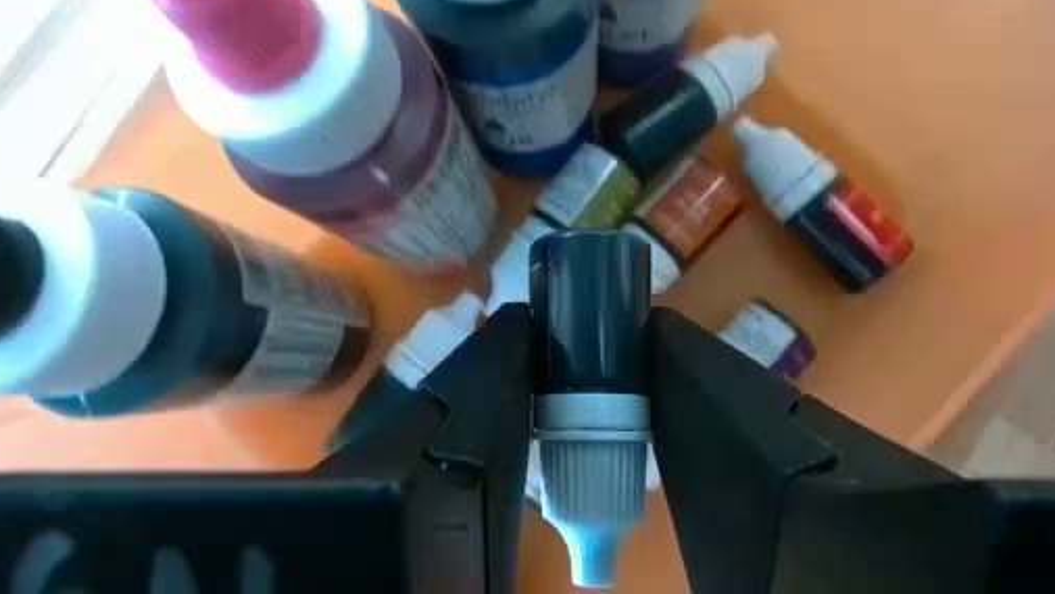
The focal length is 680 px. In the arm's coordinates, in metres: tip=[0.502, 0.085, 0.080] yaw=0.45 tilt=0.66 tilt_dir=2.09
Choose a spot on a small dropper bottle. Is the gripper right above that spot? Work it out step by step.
Small dropper bottle: at (589, 344)
Where the gripper would land: (601, 343)
Offset right in the image: about -0.002 m
Offset up in the image: about -0.002 m
Image right, in the arm's axes = (cos(yaw), sin(yaw)) = (cos(0.45), sin(0.45)) = (0.900, 0.435)
Image up, in the arm's axes = (-sin(yaw), cos(yaw)) = (-0.435, 0.900)
Move = offset right * image right + offset up * image up = -0.002 * (0.900, 0.435) + (-0.002) * (-0.435, 0.900) = (-0.001, -0.003) m
Goal = tip + move = (0.502, 0.085) + (-0.001, -0.003) = (0.501, 0.082) m
Length of the move = sqrt((-0.001)^2 + (-0.003)^2) = 0.003 m
Lined up (within 0.02 m)? 0.003 < 0.02, so yes
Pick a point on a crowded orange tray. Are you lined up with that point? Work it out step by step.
Crowded orange tray: at (1035, 157)
Where the gripper would land: (601, 343)
Offset right in the image: about 0.112 m
Offset up in the image: about 0.053 m
Image right, in the arm's axes = (cos(yaw), sin(yaw)) = (cos(0.45), sin(0.45)) = (0.900, 0.435)
Image up, in the arm's axes = (-sin(yaw), cos(yaw)) = (-0.435, 0.900)
Move = offset right * image right + offset up * image up = 0.112 * (0.900, 0.435) + 0.053 * (-0.435, 0.900) = (0.078, 0.096) m
Goal = tip + move = (0.502, 0.085) + (0.078, 0.096) = (0.580, 0.181) m
Length of the move = sqrt(0.078^2 + 0.096^2) = 0.124 m
Lined up (within 0.02 m)? 0.124 >= 0.02, so no
